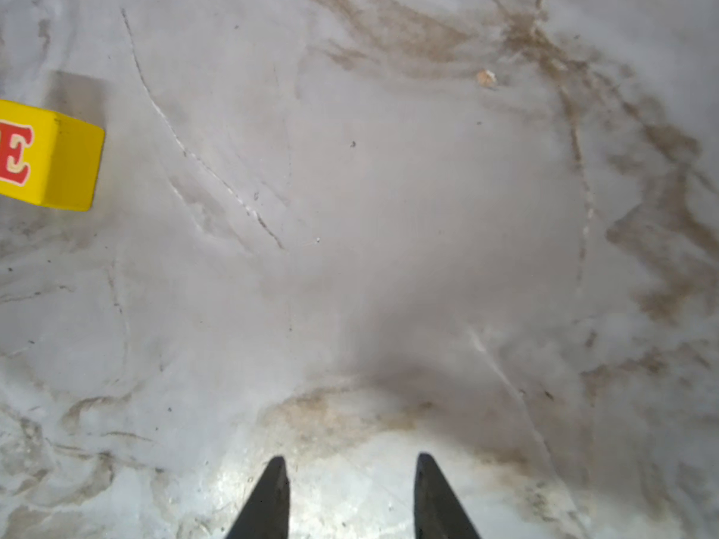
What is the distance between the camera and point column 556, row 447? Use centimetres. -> 11.2 centimeters
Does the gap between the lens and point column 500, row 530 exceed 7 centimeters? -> Yes
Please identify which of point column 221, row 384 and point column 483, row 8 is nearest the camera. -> Point column 483, row 8
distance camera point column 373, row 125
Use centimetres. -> 11.9 centimeters
